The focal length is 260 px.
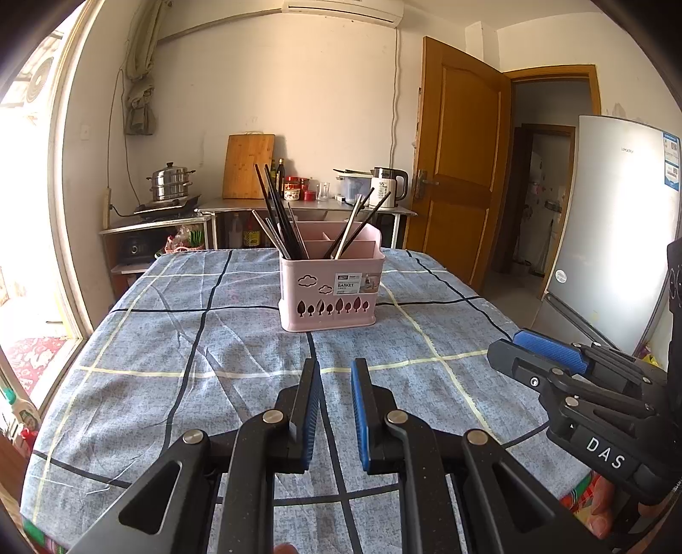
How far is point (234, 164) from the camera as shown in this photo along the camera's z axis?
143.3cm

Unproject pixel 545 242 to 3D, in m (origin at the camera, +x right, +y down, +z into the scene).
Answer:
(3.119, -0.836, 2.957)

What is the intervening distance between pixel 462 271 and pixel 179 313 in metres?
1.891

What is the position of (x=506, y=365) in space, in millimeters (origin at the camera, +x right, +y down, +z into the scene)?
(97, 39, 125)

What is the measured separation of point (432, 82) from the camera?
3.651ft

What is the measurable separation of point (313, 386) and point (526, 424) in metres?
0.294

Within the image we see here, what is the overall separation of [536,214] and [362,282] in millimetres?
3793

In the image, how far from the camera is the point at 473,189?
151.4 centimetres

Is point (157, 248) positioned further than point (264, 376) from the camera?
Yes

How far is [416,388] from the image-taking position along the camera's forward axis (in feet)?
0.958

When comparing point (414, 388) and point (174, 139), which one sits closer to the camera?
point (414, 388)

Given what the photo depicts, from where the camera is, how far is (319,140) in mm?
1516

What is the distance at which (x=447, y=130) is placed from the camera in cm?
128.2

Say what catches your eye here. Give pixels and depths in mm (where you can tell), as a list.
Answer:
- cutting board (247, 166): 1452 mm
- pink utensil basket (330, 294): 371 mm
- wooden door (460, 162): 1403 mm
- fridge (618, 226)
- steamer pot (171, 183): 1151 mm
- kettle (388, 188)

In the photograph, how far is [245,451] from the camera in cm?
6.1

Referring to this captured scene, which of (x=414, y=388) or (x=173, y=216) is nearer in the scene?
(x=414, y=388)

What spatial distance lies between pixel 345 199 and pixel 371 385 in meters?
1.623

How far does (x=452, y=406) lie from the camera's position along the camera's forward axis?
0.264 metres
